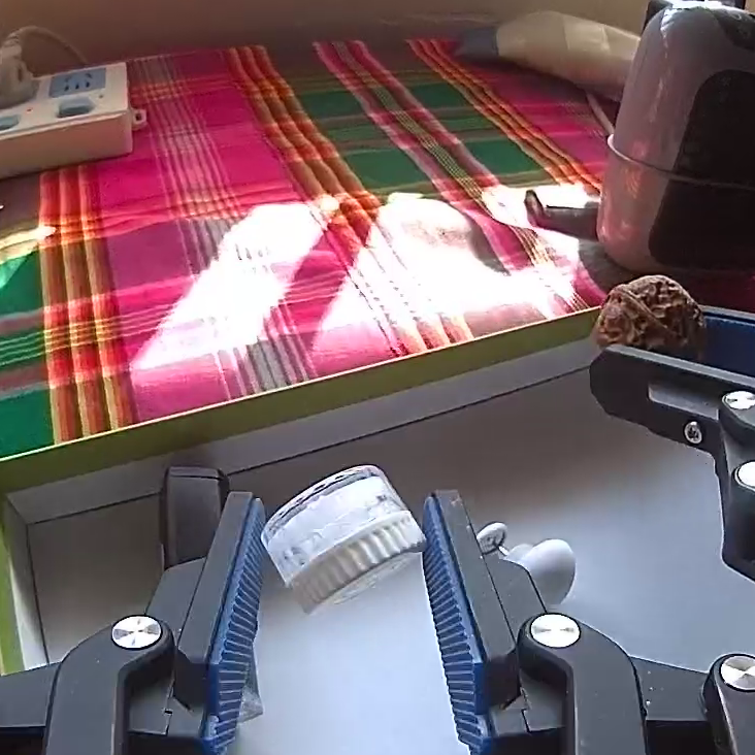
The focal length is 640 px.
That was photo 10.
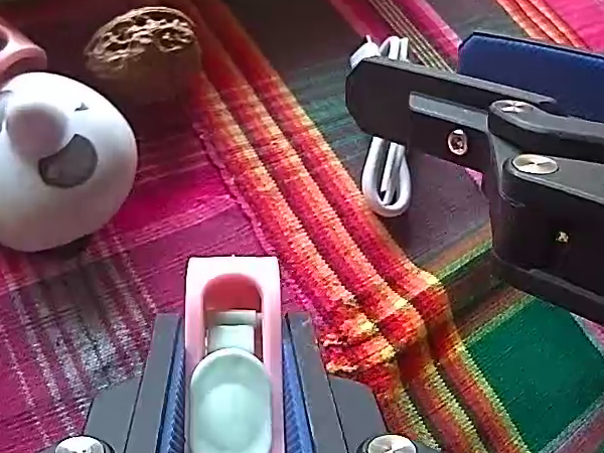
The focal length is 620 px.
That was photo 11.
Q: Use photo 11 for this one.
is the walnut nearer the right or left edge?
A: left
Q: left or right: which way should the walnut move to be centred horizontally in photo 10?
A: left
